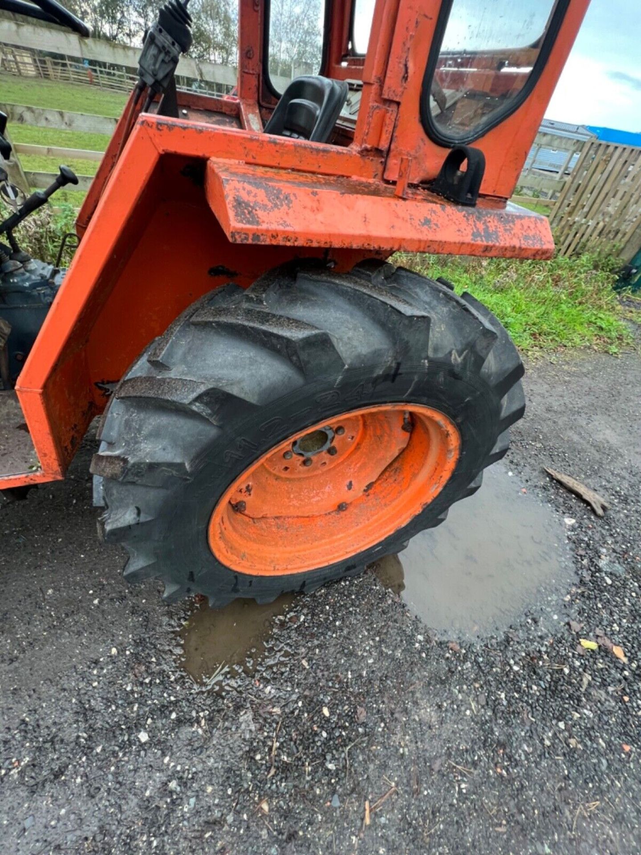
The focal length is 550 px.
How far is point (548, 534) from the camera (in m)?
1.784
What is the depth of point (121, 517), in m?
1.026
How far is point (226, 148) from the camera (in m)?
0.917
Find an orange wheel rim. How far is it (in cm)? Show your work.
Pixel: (333, 489)
Edges: (212, 551), (456, 429)
Apparent size = √((456 − 212)² + (551 − 429)²) = 273 px
Real size ≈ 68.9 cm
Distance from the camera = focal length × real size ÷ apparent size = 550 × 68.9 ÷ 273 = 138.8 cm
